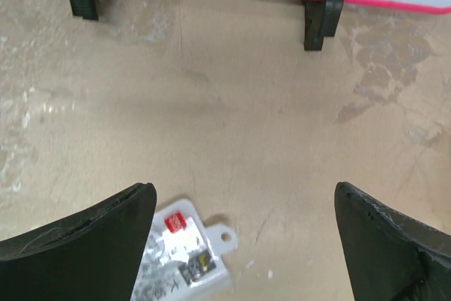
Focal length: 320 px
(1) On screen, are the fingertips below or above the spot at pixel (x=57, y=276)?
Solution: above
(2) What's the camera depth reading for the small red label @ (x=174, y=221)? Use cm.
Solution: 23.2
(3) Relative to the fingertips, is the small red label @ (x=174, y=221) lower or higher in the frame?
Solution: lower
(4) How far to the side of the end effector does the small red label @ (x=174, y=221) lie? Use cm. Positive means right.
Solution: -5.4
